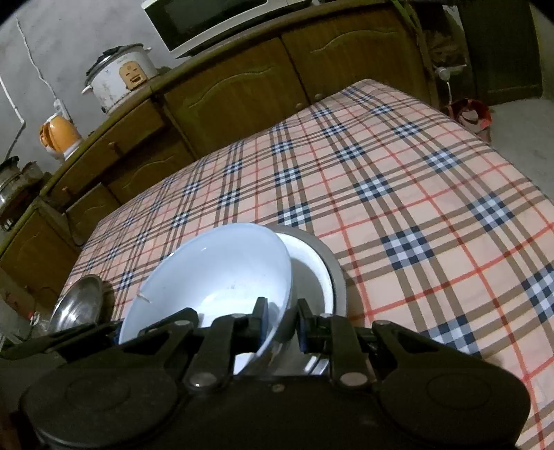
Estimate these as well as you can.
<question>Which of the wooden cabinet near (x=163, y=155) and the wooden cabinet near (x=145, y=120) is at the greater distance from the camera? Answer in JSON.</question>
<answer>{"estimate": "wooden cabinet near (x=163, y=155)"}</answer>
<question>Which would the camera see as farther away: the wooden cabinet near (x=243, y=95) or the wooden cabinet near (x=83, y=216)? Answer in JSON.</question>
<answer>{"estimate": "wooden cabinet near (x=83, y=216)"}</answer>
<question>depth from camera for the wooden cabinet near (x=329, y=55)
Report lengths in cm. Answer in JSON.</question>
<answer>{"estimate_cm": 54.1}</answer>
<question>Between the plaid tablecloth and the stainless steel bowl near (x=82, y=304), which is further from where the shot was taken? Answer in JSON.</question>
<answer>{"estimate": "stainless steel bowl"}</answer>
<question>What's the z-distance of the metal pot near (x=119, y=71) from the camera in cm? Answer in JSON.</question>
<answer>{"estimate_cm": 63.8}</answer>
